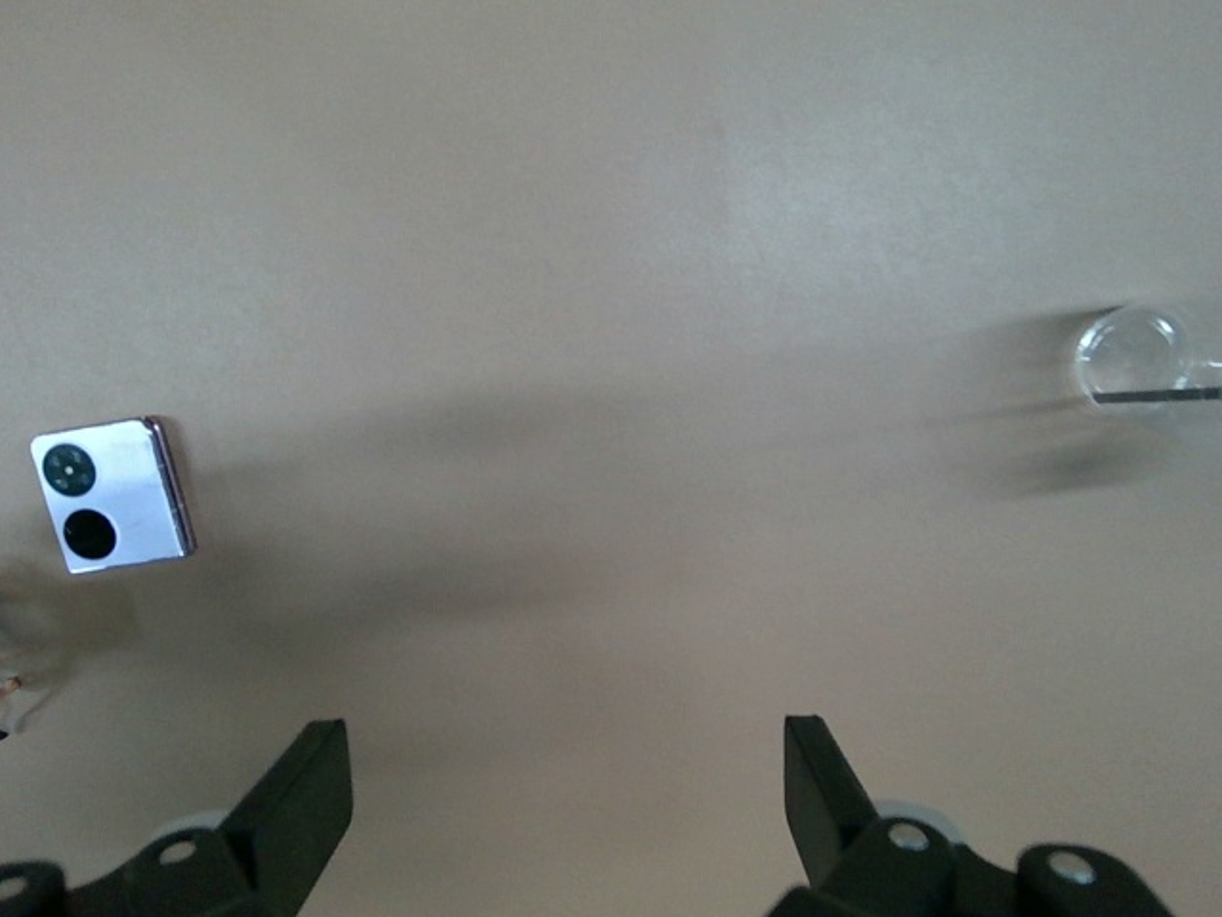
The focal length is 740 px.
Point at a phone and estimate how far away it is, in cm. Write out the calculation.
Position in the image: (111, 495)
Endpoints: (95, 427), (130, 566)
Size in pixels = sqrt((130 - 95)^2 + (566 - 427)^2) = 143 px
Physical size: about 8.5 cm
Depth = focal length * physical size / size in pixels = 740 * 8.5 / 143 = 44.0 cm
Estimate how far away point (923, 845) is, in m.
0.101
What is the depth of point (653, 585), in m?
0.448
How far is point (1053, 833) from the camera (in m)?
0.471
